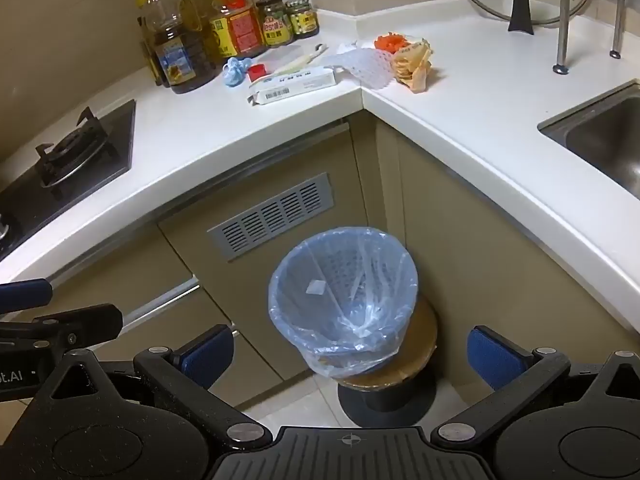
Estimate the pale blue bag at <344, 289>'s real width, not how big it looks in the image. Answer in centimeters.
Looks like 24.1 cm.
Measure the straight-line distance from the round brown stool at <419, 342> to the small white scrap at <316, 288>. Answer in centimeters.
23.2 cm
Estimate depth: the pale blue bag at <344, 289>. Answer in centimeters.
It's roughly 72.6 cm from the lens.
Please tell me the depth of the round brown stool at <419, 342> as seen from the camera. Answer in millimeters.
Estimated at 691 mm.
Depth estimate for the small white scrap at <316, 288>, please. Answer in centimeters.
Somewhere near 69.2 cm.
